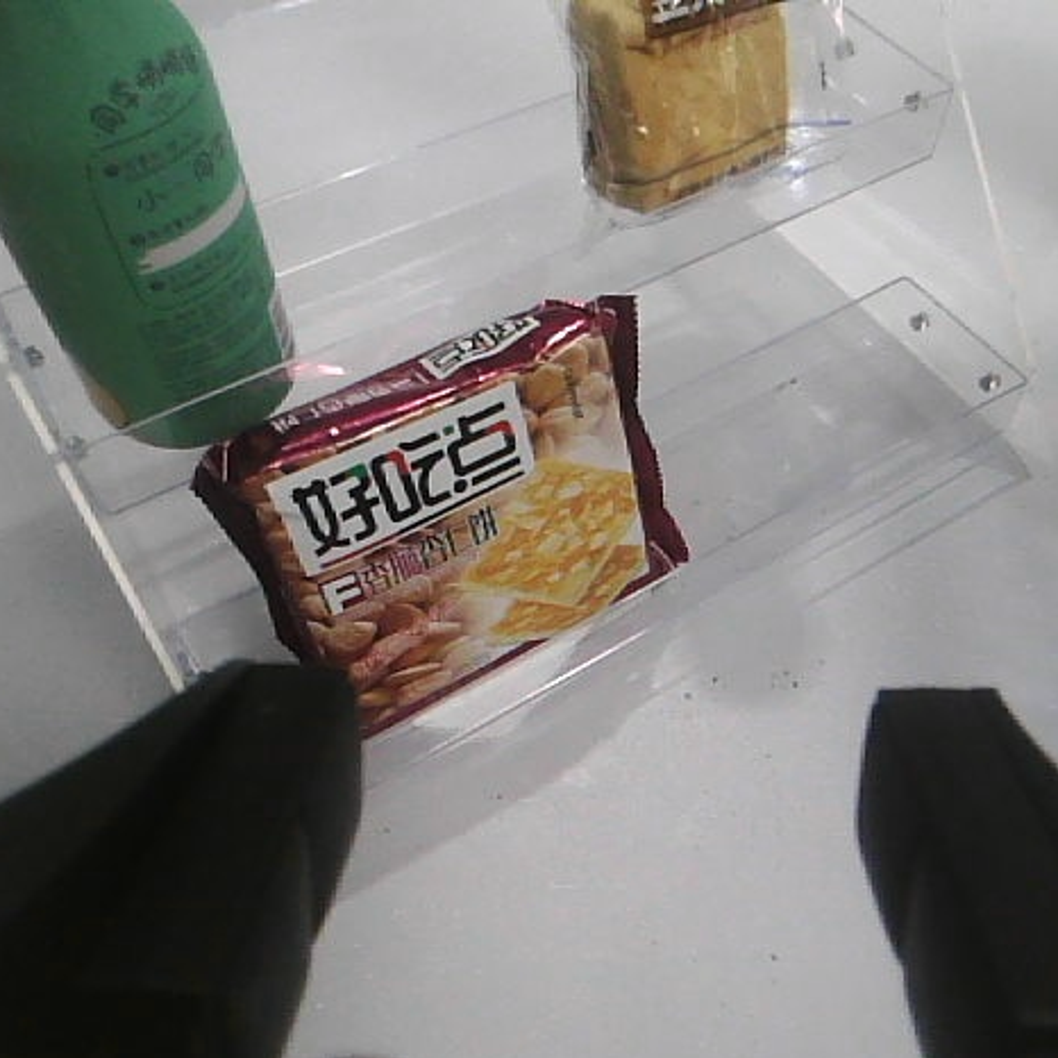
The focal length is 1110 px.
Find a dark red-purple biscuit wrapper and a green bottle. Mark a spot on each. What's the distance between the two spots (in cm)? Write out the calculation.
Dark red-purple biscuit wrapper: at (448, 511), depth ≈ 35.1 cm
Green bottle: at (78, 107), depth ≈ 26.5 cm
Offset across the image ≈ 12.1 cm
Depth offset = 35.1 - 26.5 = 8.6 cm
Distance = sqrt(offset across the image^2 + depth offset^2) = sqrt(12.1^2 + 8.6^2) = 14.8 cm
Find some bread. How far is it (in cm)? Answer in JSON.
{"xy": [684, 107], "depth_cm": 39.1}
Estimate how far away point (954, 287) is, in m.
0.556
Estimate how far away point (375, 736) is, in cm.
40.4
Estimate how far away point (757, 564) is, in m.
0.453
